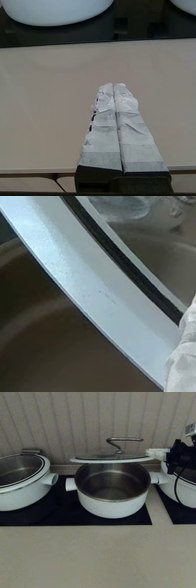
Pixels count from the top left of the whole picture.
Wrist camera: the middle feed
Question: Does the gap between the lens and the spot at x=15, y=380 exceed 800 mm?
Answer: No

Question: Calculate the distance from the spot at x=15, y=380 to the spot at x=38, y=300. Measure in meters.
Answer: They're about 0.066 m apart.

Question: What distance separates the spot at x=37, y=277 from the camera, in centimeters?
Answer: I'd say 34.8 cm.

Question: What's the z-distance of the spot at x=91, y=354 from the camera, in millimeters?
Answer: 365 mm or so.

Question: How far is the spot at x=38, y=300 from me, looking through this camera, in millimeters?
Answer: It's roughly 357 mm from the lens.

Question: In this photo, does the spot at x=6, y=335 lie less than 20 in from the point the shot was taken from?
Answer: Yes

